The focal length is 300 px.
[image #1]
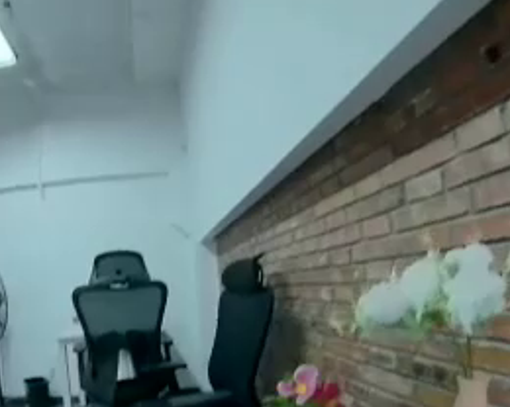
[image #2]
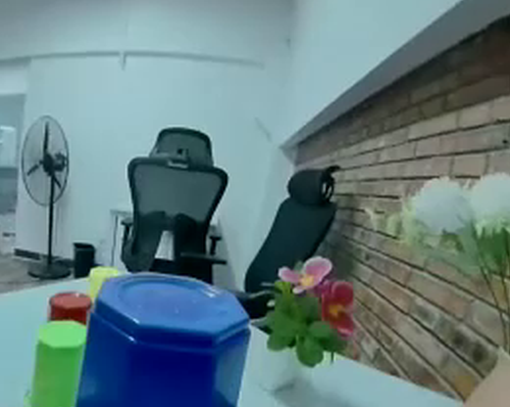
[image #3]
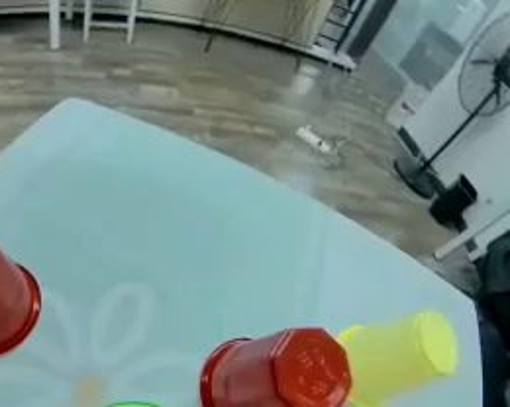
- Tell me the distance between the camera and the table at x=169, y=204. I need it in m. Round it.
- 0.3 meters.
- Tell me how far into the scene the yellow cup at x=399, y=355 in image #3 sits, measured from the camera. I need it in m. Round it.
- 0.2 meters.
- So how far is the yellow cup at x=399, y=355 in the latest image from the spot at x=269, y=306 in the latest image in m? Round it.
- 0.1 meters.
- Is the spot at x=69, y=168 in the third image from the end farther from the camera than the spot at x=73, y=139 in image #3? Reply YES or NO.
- YES.
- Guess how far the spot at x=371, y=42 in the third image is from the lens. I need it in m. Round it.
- 3.4 meters.
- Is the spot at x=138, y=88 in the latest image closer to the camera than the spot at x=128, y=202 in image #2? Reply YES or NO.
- YES.
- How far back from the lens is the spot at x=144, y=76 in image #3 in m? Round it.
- 1.8 meters.
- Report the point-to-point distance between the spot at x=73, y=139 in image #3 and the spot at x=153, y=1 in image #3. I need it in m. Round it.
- 2.8 meters.
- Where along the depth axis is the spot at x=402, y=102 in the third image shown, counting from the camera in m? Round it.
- 2.9 meters.
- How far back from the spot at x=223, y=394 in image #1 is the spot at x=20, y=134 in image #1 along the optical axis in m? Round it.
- 1.5 meters.
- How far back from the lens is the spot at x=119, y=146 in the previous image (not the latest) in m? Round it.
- 2.5 meters.
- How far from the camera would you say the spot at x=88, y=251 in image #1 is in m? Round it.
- 2.3 meters.
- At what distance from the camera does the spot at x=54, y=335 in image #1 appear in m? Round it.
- 2.0 meters.
